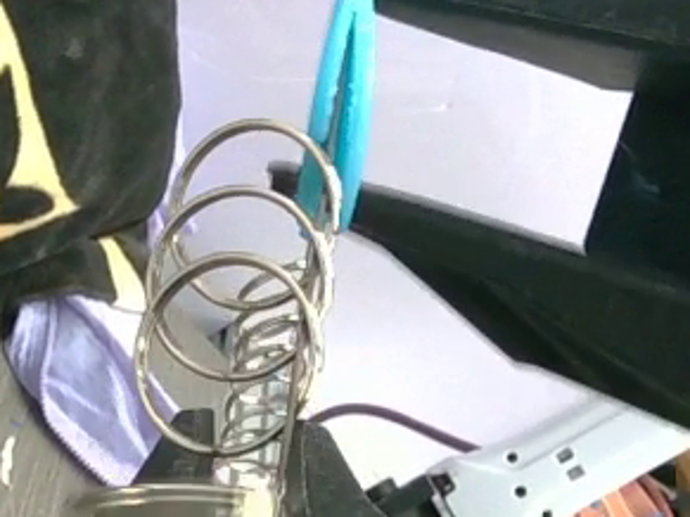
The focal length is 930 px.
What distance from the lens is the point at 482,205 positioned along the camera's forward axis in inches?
30.96

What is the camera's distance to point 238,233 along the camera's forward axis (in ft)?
2.575

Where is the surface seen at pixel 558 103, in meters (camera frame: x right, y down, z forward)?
(0.163, -0.119, 0.750)

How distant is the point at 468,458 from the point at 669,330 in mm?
372

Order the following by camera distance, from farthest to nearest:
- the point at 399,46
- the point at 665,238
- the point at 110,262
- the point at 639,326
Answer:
the point at 399,46 > the point at 110,262 > the point at 665,238 > the point at 639,326

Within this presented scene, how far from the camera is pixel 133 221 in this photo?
57.0cm

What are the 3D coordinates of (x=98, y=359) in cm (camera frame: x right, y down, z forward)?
(-14.0, 5.7, 51.4)

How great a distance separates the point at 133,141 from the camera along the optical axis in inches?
18.38

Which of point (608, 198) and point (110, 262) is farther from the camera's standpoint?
point (110, 262)

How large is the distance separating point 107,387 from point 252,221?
29.5cm

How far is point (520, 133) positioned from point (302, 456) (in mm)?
665

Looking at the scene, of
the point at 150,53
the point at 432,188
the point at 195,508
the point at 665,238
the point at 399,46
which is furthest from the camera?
the point at 432,188

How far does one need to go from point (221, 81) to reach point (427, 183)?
18.6cm

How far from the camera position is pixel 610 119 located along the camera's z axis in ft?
2.485

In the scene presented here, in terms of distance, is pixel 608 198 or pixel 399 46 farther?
pixel 399 46

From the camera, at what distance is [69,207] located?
1.461ft

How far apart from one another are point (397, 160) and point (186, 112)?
17.2 centimetres

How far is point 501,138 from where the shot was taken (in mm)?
760

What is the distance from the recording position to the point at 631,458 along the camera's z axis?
1.630ft

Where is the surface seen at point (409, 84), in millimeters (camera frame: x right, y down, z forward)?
(48, -133, 736)

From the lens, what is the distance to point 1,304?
491mm

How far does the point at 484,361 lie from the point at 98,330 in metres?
0.426

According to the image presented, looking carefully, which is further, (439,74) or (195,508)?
(439,74)
